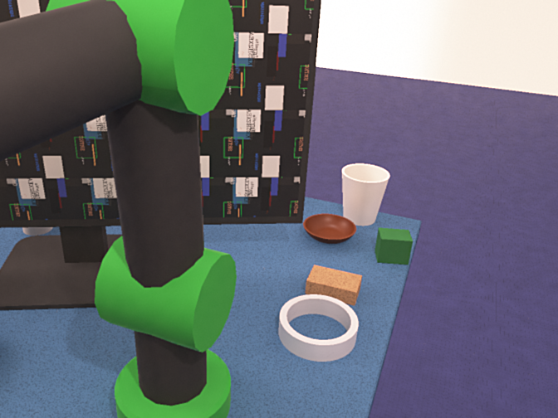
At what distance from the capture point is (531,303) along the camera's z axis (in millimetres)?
1859

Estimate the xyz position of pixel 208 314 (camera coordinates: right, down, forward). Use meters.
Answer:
(-0.059, 0.087, 0.426)

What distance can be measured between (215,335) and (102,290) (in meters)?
0.104

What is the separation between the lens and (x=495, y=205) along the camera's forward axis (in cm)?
256.9

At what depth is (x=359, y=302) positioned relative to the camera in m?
0.685

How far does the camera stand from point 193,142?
36.9 cm

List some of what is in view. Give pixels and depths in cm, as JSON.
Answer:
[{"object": "box", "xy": [334, 284], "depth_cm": 67.9}, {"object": "cup", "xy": [363, 192], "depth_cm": 83.7}, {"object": "bowl", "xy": [329, 228], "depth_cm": 85.0}]

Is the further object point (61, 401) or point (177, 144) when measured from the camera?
point (61, 401)

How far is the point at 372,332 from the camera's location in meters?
0.632

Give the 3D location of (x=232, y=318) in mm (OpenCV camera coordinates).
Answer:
(-57, 135, 641)

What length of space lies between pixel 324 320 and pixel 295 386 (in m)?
0.118

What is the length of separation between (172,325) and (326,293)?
0.311 meters

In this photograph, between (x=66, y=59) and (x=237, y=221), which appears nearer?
(x=66, y=59)

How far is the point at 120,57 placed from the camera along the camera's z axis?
11.54 inches

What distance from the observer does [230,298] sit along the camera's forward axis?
1.544 feet

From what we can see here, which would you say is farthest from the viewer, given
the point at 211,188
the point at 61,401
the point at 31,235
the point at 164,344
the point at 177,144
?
the point at 31,235

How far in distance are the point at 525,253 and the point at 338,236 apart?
1.633 metres

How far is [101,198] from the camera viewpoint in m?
0.661
